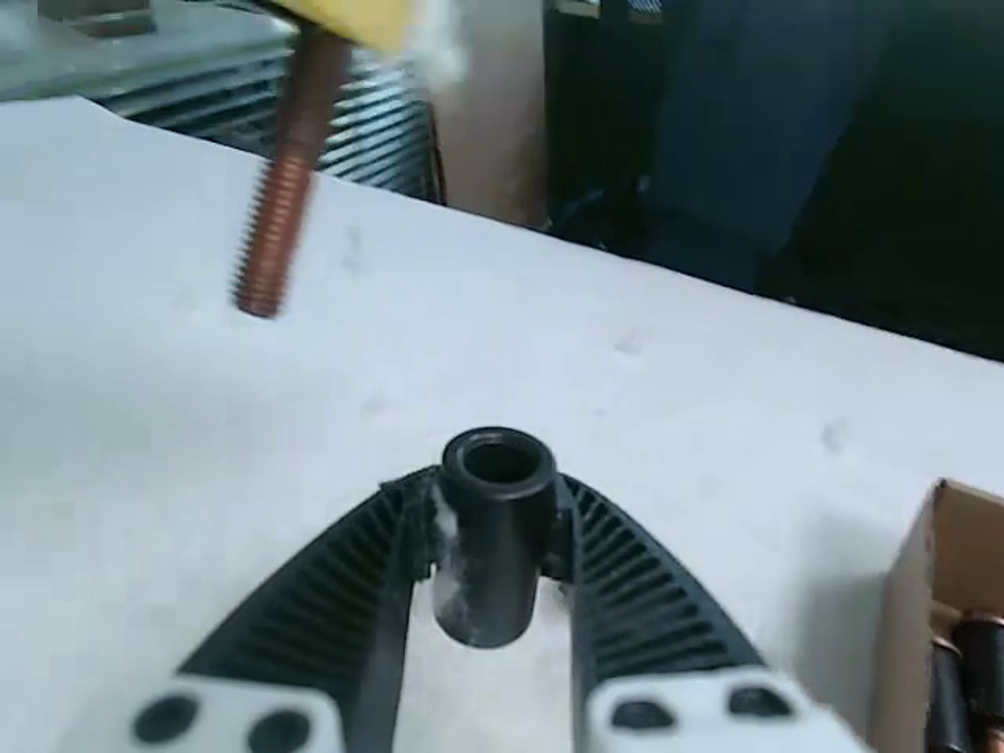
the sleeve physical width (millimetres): 20
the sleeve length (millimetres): 41
